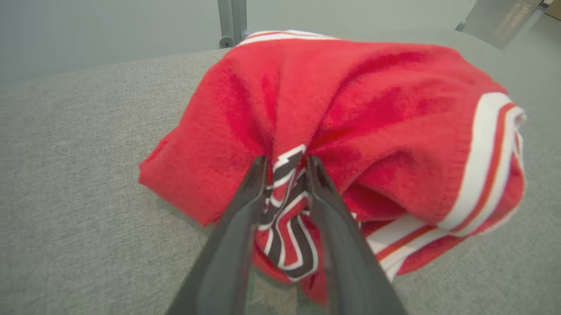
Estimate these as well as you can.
Q1. Report the depth value at point (46, 120).
A1. Roughly 15.3 cm

Q2. Along the viewing direction, how far away is point (444, 276)?
A2. Roughly 12.1 cm

Q3. What's the camera's distance to point (136, 116)?
A3. Roughly 16.4 cm

